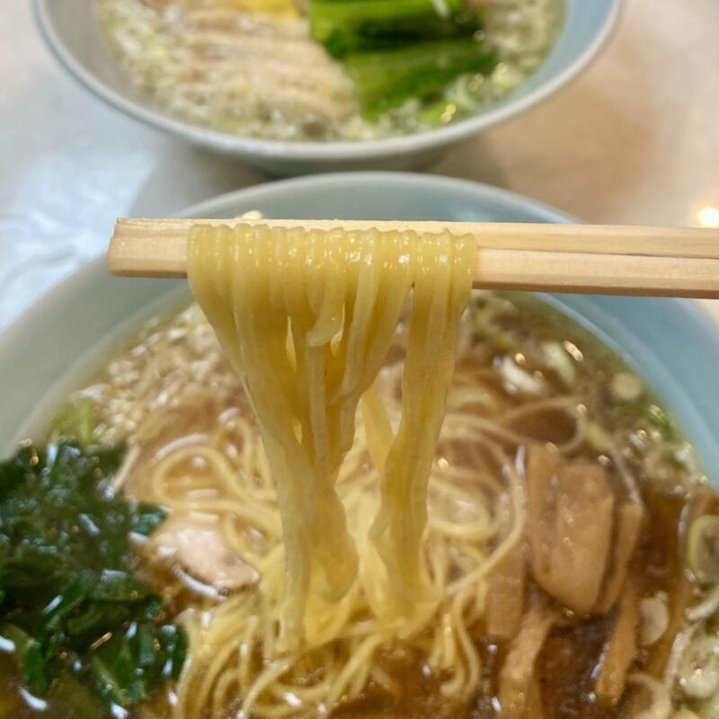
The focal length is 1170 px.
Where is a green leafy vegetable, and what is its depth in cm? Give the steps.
Pixel: (415, 70)
Endpoints: (356, 84), (494, 52)
Apparent size = sqrt((494 - 356)^2 + (84 - 52)^2) = 142 px
Actual size: about 5.0 cm
Depth = focal length * actual size / apparent size = 1170 * 5.0 / 142 = 41.2 cm
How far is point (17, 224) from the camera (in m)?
0.39
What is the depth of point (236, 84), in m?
0.41
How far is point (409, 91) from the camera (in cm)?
40.5
